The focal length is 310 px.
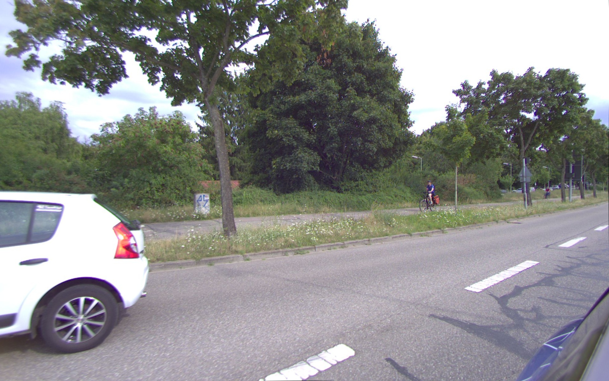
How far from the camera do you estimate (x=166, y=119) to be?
15.4m

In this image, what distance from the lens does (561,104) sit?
2230cm

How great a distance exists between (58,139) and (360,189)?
109 ft

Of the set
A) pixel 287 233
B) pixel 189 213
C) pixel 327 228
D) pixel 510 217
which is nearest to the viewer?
pixel 287 233

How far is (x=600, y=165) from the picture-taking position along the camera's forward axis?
46.6m

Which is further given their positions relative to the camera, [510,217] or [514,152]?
[514,152]

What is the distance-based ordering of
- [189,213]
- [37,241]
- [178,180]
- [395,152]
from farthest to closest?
[395,152] → [178,180] → [189,213] → [37,241]

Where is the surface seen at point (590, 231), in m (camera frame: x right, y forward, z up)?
(10.57, 11.47, -1.57)

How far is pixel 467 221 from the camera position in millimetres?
13215

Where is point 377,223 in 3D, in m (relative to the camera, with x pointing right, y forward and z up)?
(2.79, 11.40, -1.28)

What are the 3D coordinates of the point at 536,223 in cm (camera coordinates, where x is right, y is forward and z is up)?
(1078, 1438, -159)

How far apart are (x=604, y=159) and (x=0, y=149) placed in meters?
64.4

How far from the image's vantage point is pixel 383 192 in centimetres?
2071

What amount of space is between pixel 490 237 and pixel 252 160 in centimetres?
1370

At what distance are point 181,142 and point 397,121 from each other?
12.5m

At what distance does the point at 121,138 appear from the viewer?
46.3ft

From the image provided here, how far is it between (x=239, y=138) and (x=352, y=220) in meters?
12.1

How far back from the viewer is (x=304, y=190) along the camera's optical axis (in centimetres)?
1815

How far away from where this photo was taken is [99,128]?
14.0 meters

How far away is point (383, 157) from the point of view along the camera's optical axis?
70.5ft

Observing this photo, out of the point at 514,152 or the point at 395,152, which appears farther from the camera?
the point at 514,152

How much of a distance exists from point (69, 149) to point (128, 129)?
28.4 m

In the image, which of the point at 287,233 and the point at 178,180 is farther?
the point at 178,180
